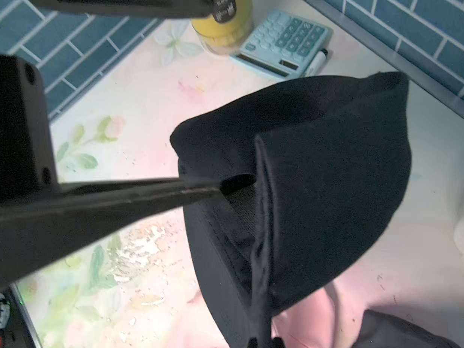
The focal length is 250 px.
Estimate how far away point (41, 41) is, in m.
0.465
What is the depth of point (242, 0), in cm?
38.9
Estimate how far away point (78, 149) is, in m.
0.502
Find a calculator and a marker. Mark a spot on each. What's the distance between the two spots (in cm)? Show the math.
Calculator: at (278, 50), depth ≈ 43.0 cm
Marker: at (321, 55), depth ≈ 42.2 cm
Difference across the image ≈ 7.1 cm
Depth difference = 43.0 - 42.2 = 0.8 cm
Straight-line distance = sqrt(difference across the image^2 + depth difference^2) = sqrt(7.1^2 + 0.8^2) = 7.1 cm
